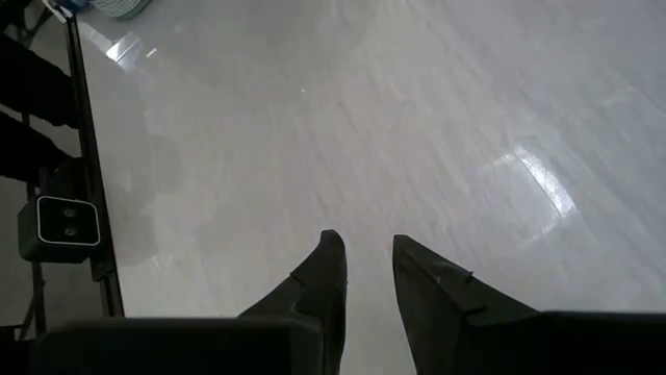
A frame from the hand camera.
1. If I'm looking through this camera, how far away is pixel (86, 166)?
33.4 centimetres
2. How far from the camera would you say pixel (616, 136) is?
17.0 centimetres
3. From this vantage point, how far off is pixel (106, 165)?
33.3 centimetres
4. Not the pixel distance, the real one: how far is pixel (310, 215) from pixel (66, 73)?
38.3 centimetres
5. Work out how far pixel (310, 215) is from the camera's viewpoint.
22.9 centimetres
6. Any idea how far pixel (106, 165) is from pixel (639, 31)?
42.7 centimetres
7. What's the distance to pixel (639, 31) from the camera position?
17.9 centimetres
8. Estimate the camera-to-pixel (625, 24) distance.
18.2 centimetres
